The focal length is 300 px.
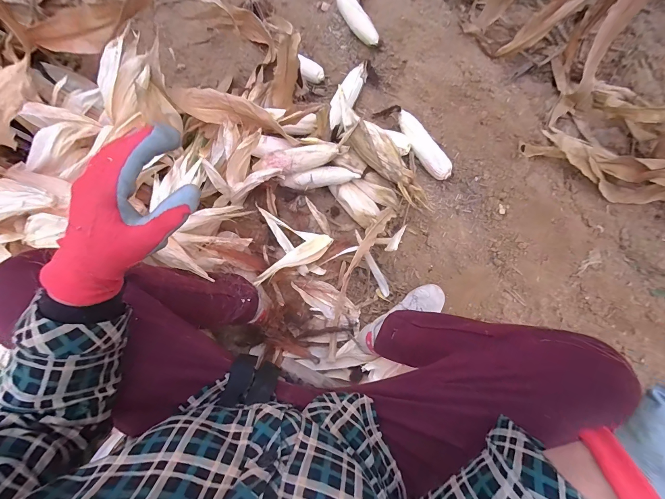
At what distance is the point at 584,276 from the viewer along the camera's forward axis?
65.7 cm

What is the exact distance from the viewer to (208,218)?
641 millimetres

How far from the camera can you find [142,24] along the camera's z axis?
3.342ft

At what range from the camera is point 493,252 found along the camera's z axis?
73.0 centimetres

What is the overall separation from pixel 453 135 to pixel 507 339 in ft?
1.851

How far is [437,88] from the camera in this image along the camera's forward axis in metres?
0.791

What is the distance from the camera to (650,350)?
604 mm

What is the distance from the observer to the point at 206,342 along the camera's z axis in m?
0.449

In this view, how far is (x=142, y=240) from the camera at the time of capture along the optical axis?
259mm

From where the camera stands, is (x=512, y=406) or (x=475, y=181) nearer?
(x=512, y=406)

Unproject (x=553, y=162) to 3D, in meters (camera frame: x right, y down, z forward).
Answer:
(0.589, -0.232, 0.798)

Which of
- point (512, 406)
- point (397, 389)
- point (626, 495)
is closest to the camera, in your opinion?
point (626, 495)

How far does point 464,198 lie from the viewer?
0.767 meters

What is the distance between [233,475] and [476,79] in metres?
0.964

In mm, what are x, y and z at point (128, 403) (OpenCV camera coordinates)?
(-269, 204, 395)

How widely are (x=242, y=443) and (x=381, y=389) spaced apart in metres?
0.213

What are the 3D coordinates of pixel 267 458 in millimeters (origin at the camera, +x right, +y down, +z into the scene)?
(-55, 179, 255)

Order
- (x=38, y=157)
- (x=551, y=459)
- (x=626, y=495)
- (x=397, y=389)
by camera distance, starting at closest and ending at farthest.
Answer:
(x=626, y=495), (x=551, y=459), (x=397, y=389), (x=38, y=157)

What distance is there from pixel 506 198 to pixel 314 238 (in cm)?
47.9

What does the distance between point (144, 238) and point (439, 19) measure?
1050mm

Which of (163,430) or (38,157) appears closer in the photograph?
(163,430)

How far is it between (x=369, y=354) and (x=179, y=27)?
1169mm

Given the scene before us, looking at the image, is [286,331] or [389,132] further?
[389,132]
